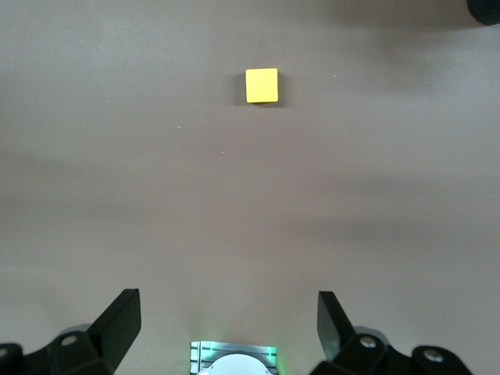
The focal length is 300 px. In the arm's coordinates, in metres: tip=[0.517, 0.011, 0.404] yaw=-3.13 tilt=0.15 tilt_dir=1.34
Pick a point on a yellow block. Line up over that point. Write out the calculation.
Yellow block: at (261, 80)
Spot straight below the gripper: (251, 163)
Error right in the image ≈ 0.018 m
Error up in the image ≈ 0.140 m
Image right, in the arm's axes = (cos(yaw), sin(yaw)) = (cos(-3.13), sin(-3.13)) = (-1.000, -0.012)
Image up, in the arm's axes = (-sin(yaw), cos(yaw)) = (0.012, -1.000)
Move = error right × image right + error up × image up = 0.018 × (-1.000, -0.012) + 0.140 × (0.012, -1.000) = (-0.016, -0.140) m
New position = tip + move = (0.517, 0.011) + (-0.016, -0.140) = (0.501, -0.129) m
Length of the move = √((-0.016)² + (-0.140)²) = 0.141 m
Already lined up (within 0.02 m)? 0.141 ≥ 0.02, so no
